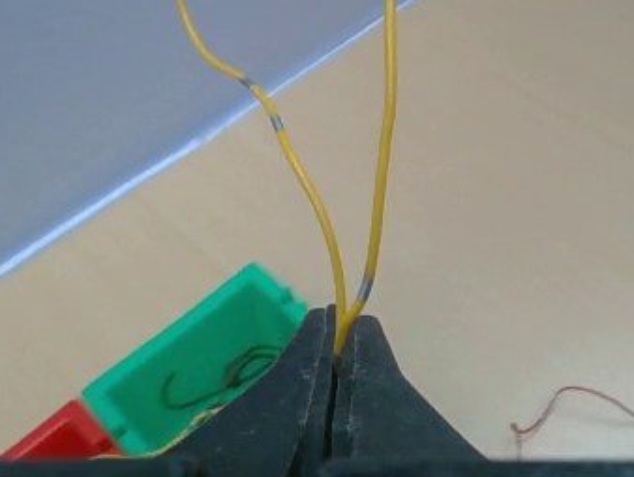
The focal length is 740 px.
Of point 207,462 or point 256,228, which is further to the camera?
point 256,228

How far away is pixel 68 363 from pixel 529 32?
1.563 ft

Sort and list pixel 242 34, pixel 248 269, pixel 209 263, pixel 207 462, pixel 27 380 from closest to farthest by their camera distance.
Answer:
pixel 207 462, pixel 248 269, pixel 27 380, pixel 209 263, pixel 242 34

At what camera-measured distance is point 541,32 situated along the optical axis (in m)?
0.656

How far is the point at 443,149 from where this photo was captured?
58.2 cm

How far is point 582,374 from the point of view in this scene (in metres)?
0.452

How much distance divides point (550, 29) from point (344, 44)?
18.9 centimetres

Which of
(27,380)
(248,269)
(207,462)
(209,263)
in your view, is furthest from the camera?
(209,263)

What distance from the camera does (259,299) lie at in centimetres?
43.0

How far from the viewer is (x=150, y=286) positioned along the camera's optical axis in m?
0.535

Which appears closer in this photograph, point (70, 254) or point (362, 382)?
point (362, 382)

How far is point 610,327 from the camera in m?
0.469

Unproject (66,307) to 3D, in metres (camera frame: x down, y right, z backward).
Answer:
(0.049, -0.176, -0.532)

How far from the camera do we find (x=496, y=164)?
0.566 m

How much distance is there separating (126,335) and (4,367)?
8.3 cm

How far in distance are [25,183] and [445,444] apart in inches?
20.11

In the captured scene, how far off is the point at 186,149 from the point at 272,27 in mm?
124

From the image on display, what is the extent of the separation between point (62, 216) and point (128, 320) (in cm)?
11.3

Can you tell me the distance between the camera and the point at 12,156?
519 mm

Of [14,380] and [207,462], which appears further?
[14,380]

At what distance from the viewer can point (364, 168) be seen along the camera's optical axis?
1.904 ft

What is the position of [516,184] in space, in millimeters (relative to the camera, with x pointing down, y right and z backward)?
(-41, 153, -551)

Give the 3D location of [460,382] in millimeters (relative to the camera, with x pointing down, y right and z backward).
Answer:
(91, 91, -460)
